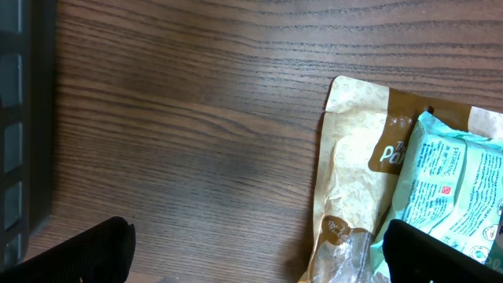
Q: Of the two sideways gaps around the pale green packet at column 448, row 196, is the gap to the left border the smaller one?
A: no
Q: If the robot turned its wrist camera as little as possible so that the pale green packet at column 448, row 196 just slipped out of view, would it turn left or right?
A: left
